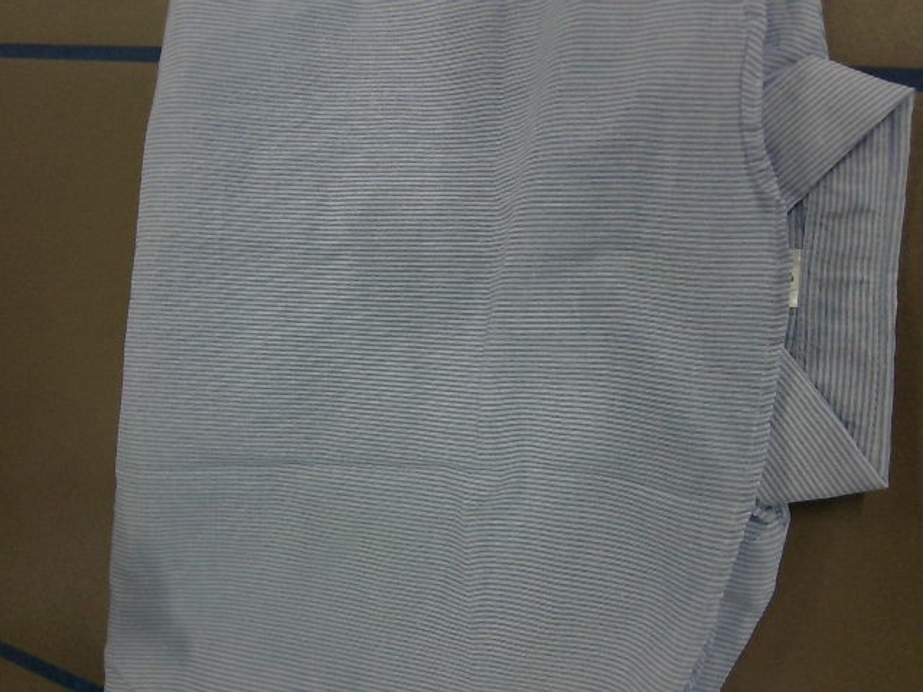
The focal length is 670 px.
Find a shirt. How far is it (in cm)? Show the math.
Location: (462, 361)
Edges: (126, 345), (893, 345)
Apparent size = 893 - 126 = 767 px
Real size ≈ 38.4 cm
Distance from the camera = focal length × real size / apparent size = 670 × 38.4 / 767 = 33.5 cm
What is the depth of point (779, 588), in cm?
28.7
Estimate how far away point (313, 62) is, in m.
0.358
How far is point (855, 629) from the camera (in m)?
0.277
